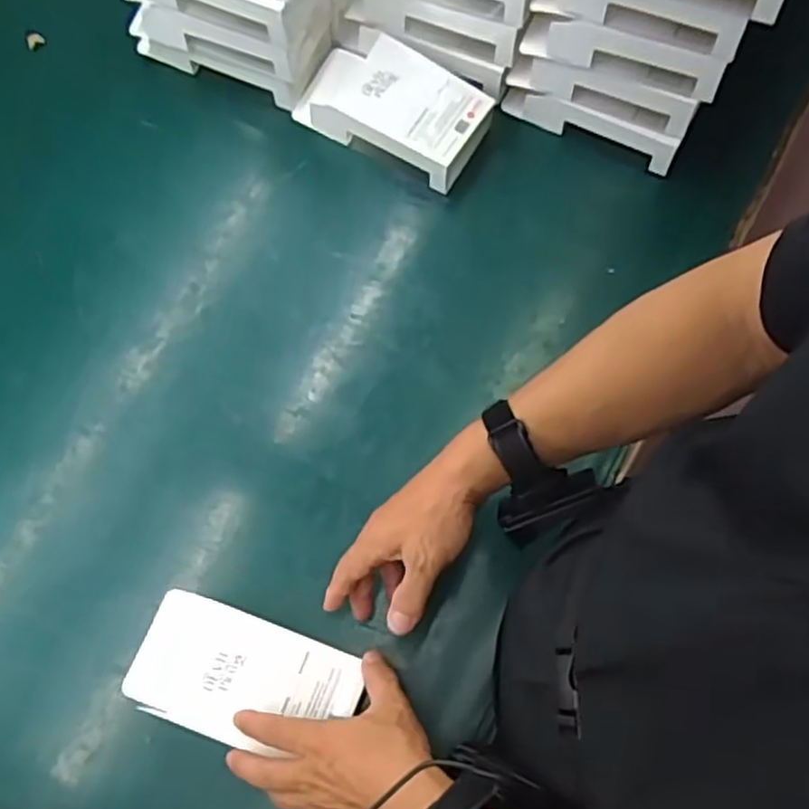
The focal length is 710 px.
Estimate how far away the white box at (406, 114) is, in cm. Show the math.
Endpoints: (320, 67), (476, 149)
True span ≈ 18.1 cm
Span in the image = sqrt((476 - 320)^2 + (149 - 67)^2) = 176 px
Distance from the camera = focal length * true span / span in the image = 710 * 18.1 / 176 = 73.0 cm
